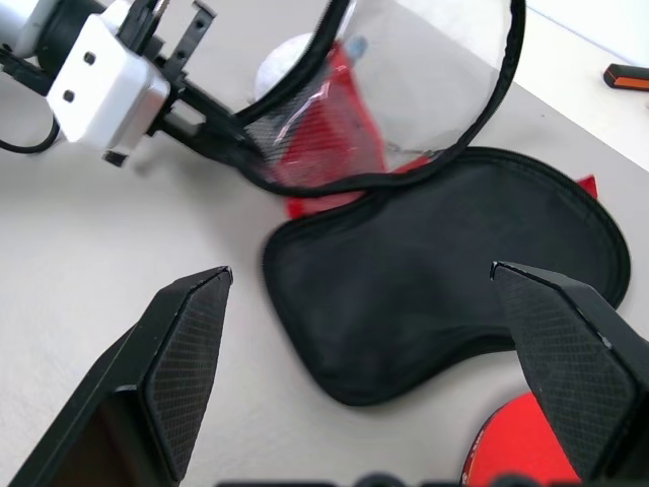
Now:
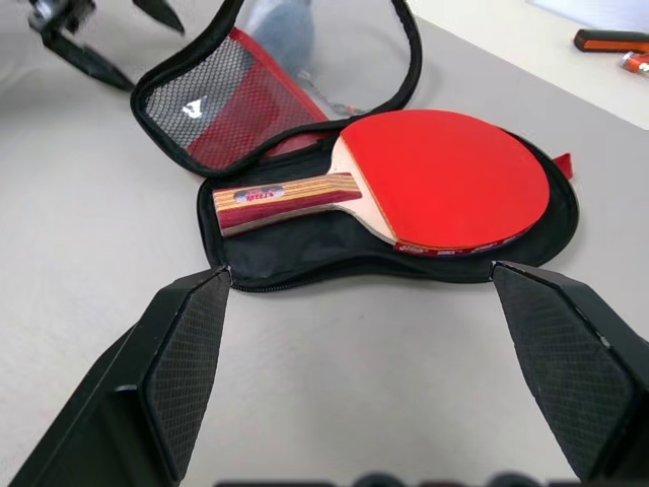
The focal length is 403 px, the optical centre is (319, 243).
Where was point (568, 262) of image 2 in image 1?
hidden
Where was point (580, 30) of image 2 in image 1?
[611, 65]
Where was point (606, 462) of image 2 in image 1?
on the gripper
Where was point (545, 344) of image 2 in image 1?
on the gripper
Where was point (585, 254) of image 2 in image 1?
hidden
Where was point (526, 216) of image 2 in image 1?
hidden
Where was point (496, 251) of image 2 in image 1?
hidden
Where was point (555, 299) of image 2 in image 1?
on the gripper
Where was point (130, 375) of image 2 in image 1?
on the gripper
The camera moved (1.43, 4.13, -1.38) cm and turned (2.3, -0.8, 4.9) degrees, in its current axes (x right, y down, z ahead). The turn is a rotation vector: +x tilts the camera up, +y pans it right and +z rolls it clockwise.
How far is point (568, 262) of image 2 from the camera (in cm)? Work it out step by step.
In image 1: hidden, so can't triangulate
Estimated depth: about 24.2 cm
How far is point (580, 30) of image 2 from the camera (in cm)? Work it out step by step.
In image 1: (611, 65)
Lens distortion: small
Without the rotation = (611, 65) rotated by (-2.3, 0.8, -4.9) degrees = (599, 58)
Shift in y = 58 - 30 = 28 px
Pixels from centre = 58 - 243 = -185 px
Depth = (focal length * move down - pixels from centre * move ahead) / shift = (403 * 4.13 - (-185) * (-1.38)) / 28 = (1664.39 - 255.3) / 28 = 1409.09 / 28 = 50.3 cm
